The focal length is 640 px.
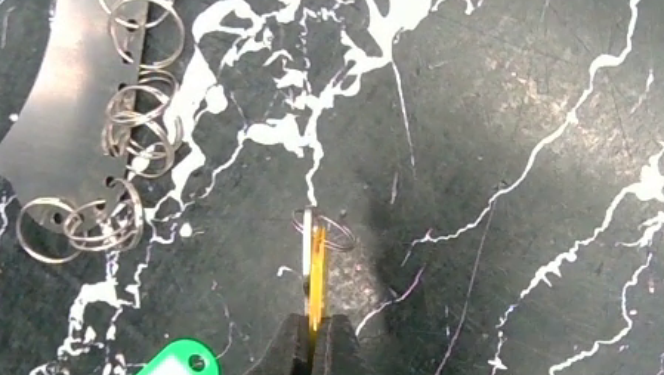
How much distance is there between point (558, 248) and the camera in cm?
18.5

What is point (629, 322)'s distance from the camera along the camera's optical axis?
181 mm

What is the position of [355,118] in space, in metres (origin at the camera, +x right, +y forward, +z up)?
(0.007, 0.197, 0.020)

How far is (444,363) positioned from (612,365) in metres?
0.050

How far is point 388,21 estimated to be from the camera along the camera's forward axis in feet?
0.635

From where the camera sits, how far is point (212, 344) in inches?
8.33

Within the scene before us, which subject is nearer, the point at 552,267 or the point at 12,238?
the point at 552,267

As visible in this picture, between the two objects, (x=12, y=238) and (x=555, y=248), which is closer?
(x=555, y=248)

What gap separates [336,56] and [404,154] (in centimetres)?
3.6

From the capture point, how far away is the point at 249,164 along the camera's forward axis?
205 mm

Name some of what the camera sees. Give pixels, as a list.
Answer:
- yellow-orange key (312, 276)

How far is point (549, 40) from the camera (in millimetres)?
183

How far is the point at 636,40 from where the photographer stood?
178 millimetres

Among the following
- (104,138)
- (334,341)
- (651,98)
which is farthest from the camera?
(104,138)

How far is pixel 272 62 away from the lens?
202mm

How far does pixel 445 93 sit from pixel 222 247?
3.36 inches

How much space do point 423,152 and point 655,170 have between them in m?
0.065

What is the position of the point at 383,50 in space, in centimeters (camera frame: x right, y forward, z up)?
(1.6, 19.4, 4.0)
